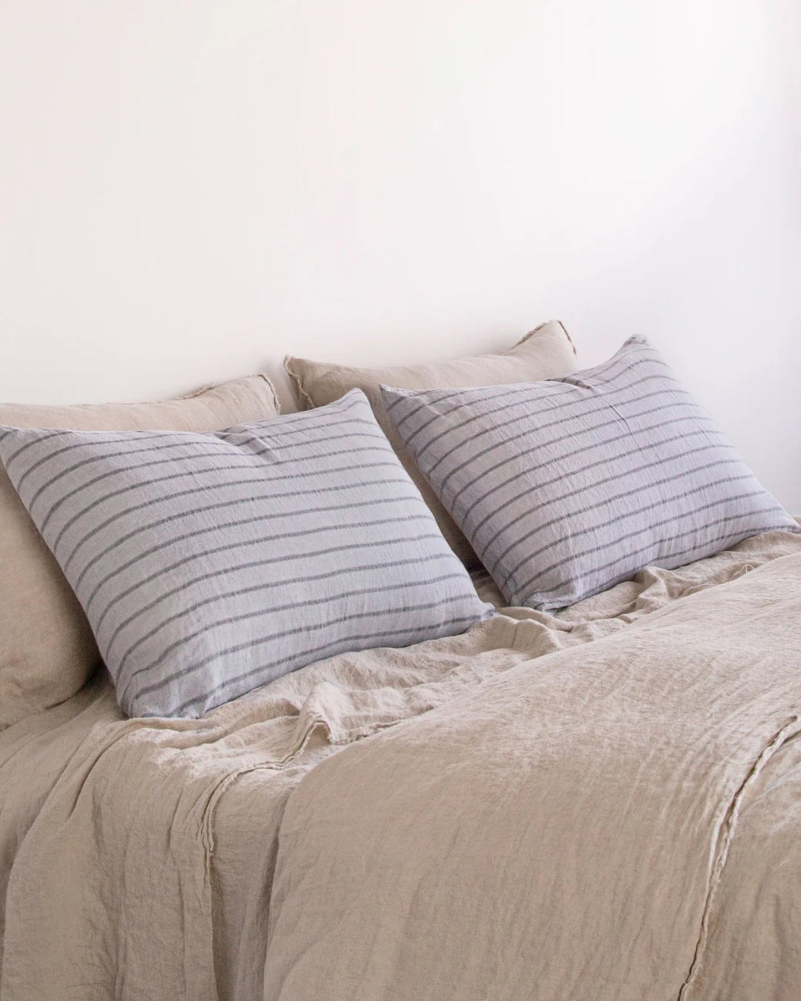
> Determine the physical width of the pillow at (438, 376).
0.56 m
